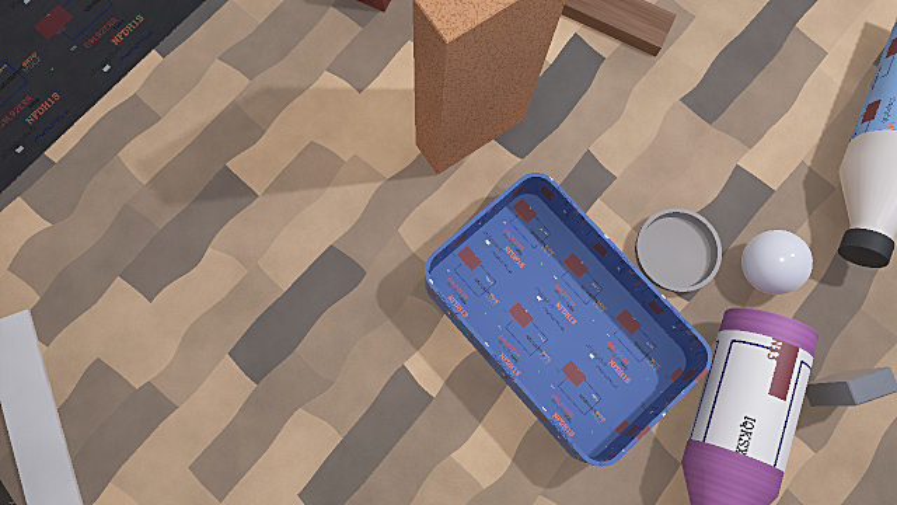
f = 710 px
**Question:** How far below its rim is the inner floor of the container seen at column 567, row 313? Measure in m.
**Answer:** roughly 0.037 metres

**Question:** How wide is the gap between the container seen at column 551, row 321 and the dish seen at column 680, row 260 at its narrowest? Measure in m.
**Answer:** roughly 0.012 metres

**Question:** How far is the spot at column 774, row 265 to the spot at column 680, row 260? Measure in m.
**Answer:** roughly 0.060 metres

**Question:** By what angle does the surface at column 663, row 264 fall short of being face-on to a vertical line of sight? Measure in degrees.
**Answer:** roughly 0 deg

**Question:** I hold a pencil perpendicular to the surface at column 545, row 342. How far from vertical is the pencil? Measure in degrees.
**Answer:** roughly 0 deg

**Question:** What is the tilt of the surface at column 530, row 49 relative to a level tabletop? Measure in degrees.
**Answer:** roughly 90 deg

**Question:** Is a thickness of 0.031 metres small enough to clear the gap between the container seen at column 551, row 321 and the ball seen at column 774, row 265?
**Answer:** yes

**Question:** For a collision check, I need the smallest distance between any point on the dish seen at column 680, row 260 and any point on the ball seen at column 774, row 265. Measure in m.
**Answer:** roughly 0.013 metres

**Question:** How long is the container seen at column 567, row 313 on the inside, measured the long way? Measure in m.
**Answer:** roughly 0.162 metres

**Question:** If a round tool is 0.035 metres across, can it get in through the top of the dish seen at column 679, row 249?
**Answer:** yes

